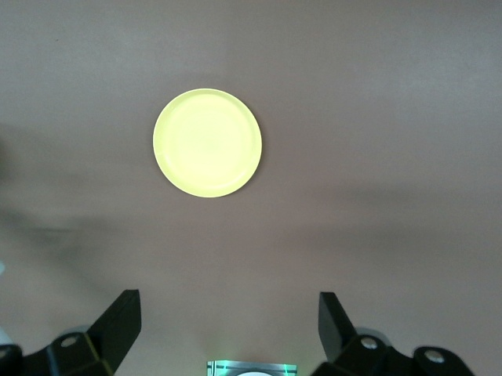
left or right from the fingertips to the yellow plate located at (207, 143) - Left.
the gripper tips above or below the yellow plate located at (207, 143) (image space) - Below.
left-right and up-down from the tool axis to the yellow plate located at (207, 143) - 65 mm left / 96 mm up.
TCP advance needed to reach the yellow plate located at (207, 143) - 381 mm.
